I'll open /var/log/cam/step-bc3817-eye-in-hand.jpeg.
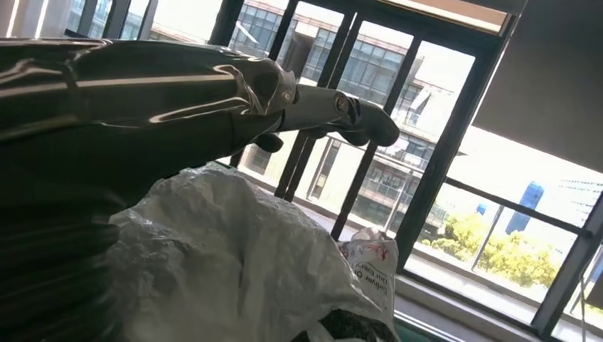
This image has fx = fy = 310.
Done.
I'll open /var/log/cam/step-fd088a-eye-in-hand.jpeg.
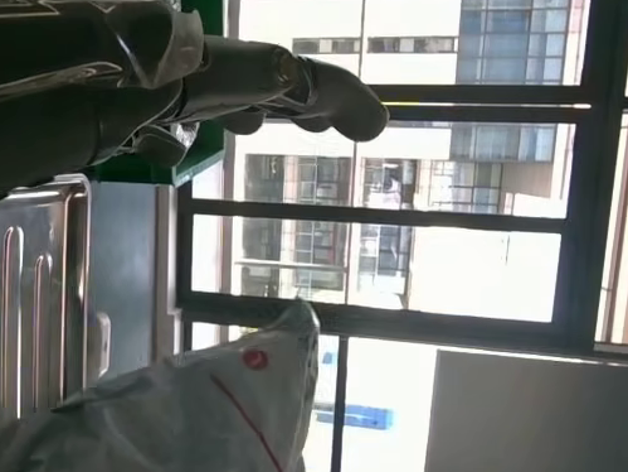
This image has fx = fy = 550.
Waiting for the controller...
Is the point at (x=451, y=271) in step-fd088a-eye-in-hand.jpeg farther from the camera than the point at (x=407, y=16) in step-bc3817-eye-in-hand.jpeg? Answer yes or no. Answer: Yes
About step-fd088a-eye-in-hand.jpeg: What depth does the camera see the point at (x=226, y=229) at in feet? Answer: 10.5 feet
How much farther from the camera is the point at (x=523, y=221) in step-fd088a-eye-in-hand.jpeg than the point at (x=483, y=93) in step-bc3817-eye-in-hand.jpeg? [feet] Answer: 1.3 feet
